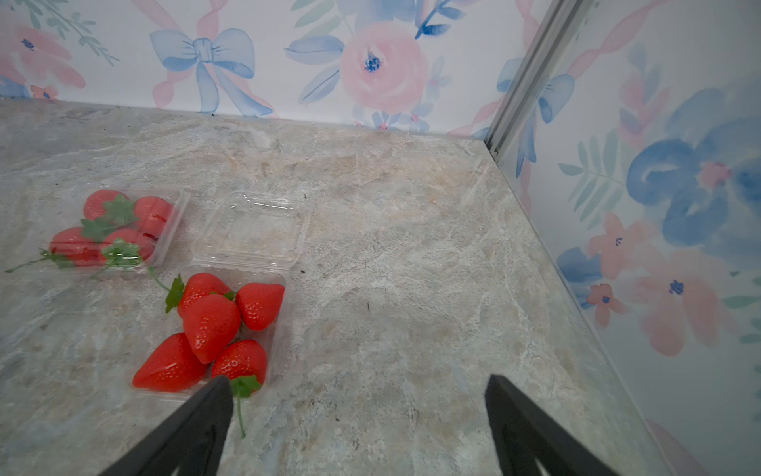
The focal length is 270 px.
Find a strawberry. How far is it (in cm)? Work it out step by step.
Position in the image: (173, 371)
Edge pixels: (153, 352), (180, 390)
Size in the image = √((180 − 153)² + (390 − 352)²) = 47 px
Physical size ≈ 3.2 cm
Depth = focal length × physical size / size in the image = 270 × 3.2 / 47 = 18.4 cm
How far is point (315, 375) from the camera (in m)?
0.23
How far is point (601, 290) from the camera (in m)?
0.34
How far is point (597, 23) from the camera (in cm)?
34.9
